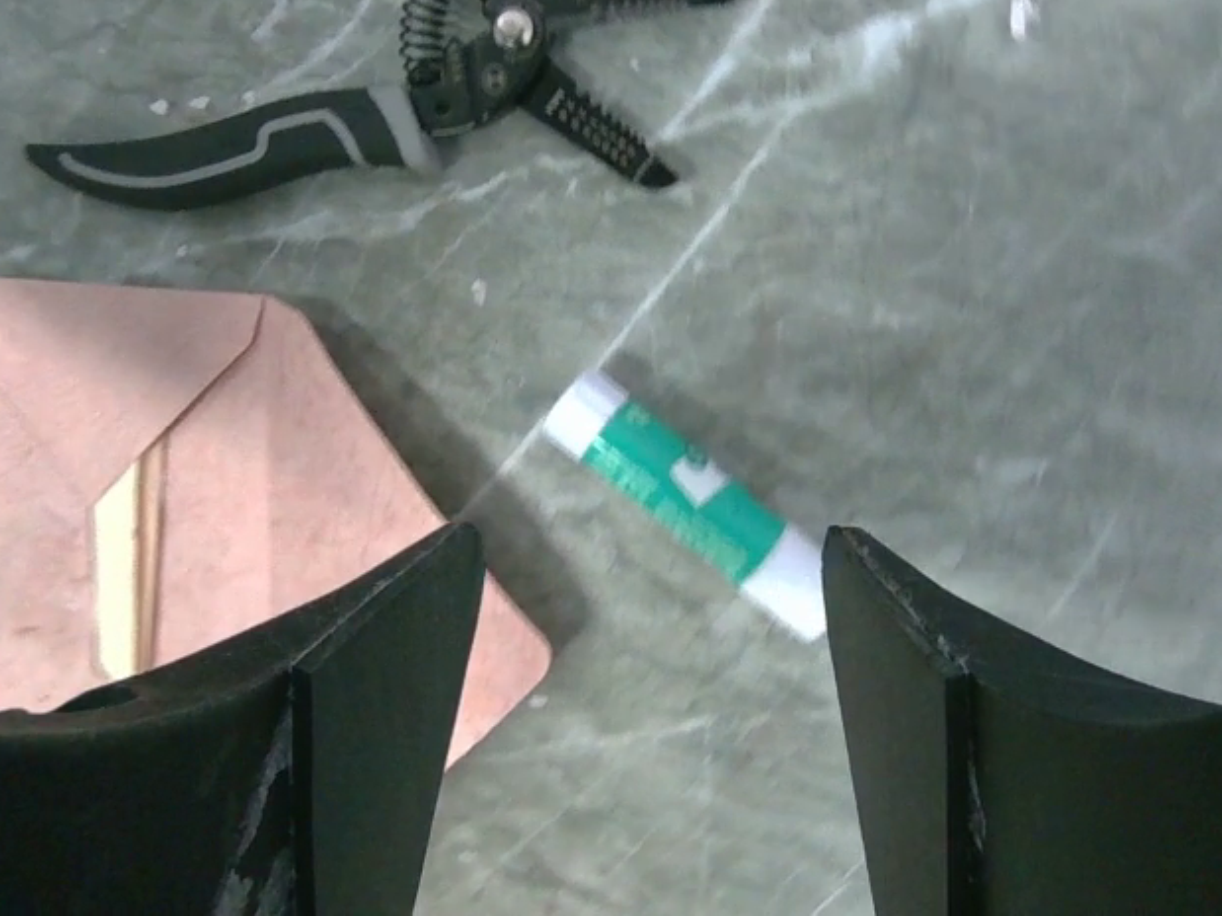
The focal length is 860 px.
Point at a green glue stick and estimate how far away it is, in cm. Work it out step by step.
Position in the image: (603, 427)
Edge pixels: (676, 535), (725, 474)
Apparent size = √((725 - 676)² + (535 - 474)²) = 78 px
True size ≈ 1.8 cm
Depth = focal length · true size / apparent size = 860 · 1.8 / 78 = 19.8 cm
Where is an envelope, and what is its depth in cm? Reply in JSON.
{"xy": [56, 374], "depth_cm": 22.5}
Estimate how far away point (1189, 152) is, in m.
0.19
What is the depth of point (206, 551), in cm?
22.9
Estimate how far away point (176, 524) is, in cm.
22.9
